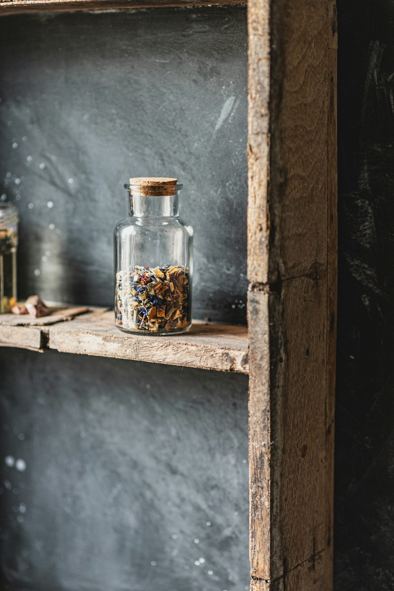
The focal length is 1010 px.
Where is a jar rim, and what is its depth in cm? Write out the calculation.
Pixel: (154, 189)
Endpoints: (124, 188), (182, 188)
Apparent size = 182 - 124 = 58 px
Physical size ≈ 5.5 cm
Distance from the camera = focal length · physical size / apparent size = 1010 · 5.5 / 58 = 95.8 cm
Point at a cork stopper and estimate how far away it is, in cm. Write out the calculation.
Pixel: (153, 186)
Endpoints: (130, 185), (175, 187)
Apparent size = √((175 - 130)² + (187 - 185)²) = 45 px
Physical size ≈ 4.3 cm
Distance from the camera = focal length · physical size / apparent size = 1010 · 4.3 / 45 = 96.5 cm
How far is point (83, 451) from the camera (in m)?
1.153
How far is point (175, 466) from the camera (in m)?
1.099
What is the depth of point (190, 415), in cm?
108.3
